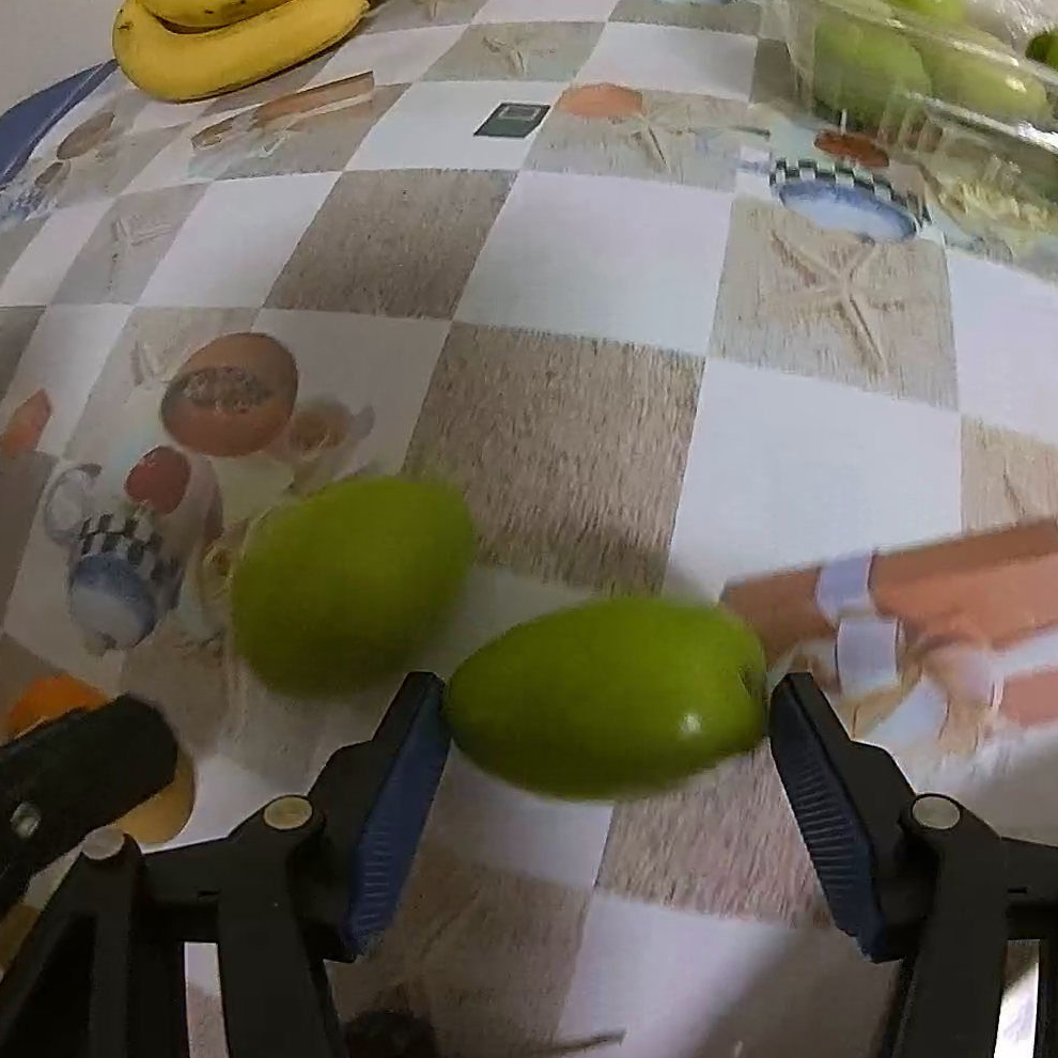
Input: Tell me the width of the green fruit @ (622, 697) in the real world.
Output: Approximately 3.2 cm.
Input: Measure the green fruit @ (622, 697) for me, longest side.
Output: Approximately 5.4 cm.
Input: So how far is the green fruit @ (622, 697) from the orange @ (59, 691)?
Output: Approximately 13.6 cm.
